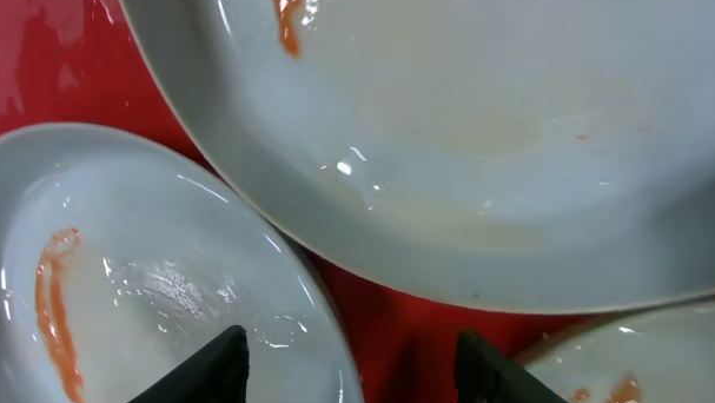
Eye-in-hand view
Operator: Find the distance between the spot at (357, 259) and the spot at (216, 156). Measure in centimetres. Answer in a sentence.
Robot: A string stretched from the spot at (357, 259) to the spot at (216, 156) would measure 4.8cm.
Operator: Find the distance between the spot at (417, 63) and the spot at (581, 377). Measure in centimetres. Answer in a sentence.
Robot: A string stretched from the spot at (417, 63) to the spot at (581, 377) would measure 10.3cm.
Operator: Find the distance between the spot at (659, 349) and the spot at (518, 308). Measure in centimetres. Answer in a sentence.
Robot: A string stretched from the spot at (659, 349) to the spot at (518, 308) would measure 4.3cm.
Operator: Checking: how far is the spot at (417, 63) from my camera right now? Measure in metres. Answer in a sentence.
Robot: The z-distance from the camera to the spot at (417, 63) is 0.101m.
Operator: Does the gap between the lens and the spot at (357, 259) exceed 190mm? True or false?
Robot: false
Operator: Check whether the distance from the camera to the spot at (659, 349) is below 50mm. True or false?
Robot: false
